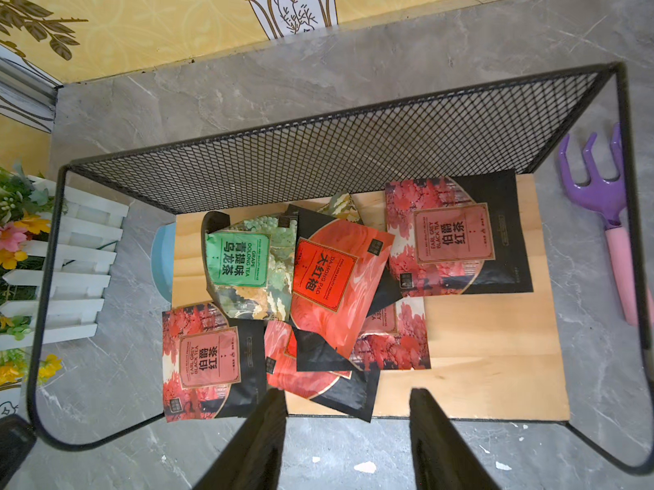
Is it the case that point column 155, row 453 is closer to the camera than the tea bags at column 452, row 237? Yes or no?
no
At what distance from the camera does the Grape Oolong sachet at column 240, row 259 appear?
20.9 cm
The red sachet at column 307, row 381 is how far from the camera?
19.8 cm
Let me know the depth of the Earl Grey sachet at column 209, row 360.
21.9 cm
